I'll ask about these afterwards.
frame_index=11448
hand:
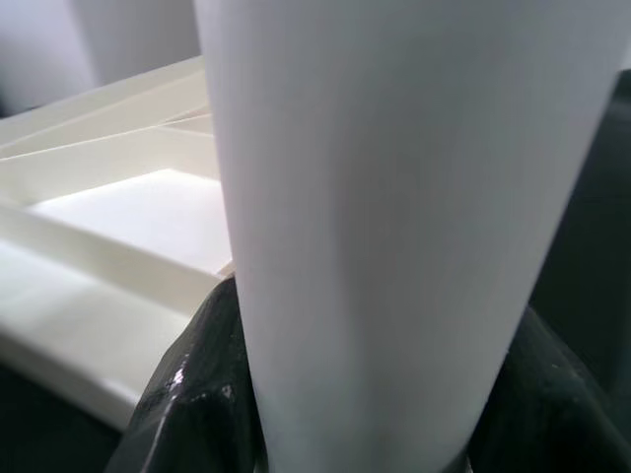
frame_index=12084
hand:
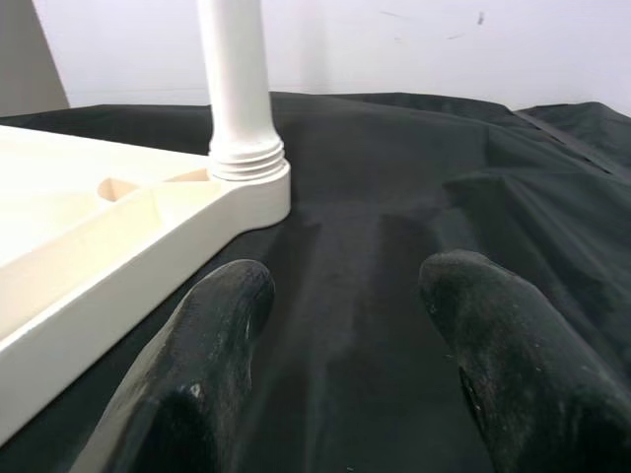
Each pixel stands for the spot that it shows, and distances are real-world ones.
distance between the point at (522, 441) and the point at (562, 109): 49.6 centimeters
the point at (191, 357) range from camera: 6.2 centimeters
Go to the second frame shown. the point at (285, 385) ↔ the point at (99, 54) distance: 46.9 centimeters
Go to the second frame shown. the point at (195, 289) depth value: 8.1 centimeters
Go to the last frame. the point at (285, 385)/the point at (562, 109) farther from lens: the point at (562, 109)
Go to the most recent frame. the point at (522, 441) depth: 6.1 centimeters
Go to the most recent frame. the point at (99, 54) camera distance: 46.1 centimeters
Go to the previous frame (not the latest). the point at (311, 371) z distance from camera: 5.4 centimeters
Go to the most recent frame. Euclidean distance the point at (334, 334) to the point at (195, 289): 10.9 centimeters
